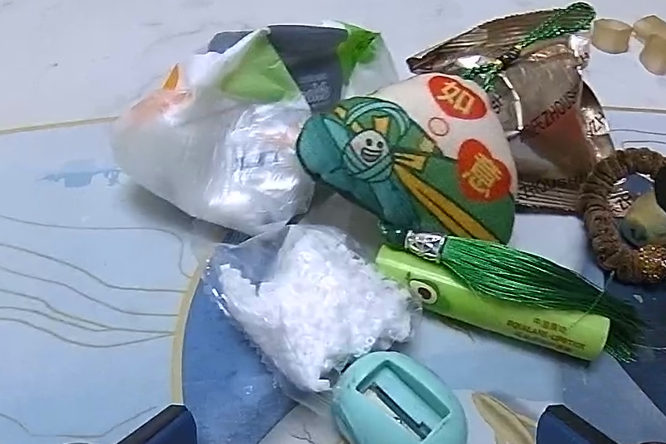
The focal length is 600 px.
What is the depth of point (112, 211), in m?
0.22
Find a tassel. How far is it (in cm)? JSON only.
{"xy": [501, 272], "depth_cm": 18.9}
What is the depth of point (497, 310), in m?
0.19
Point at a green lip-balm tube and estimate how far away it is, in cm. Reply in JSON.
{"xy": [577, 334], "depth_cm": 18.6}
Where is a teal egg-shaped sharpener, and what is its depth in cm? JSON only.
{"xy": [398, 414], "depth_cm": 15.8}
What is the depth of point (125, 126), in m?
0.20
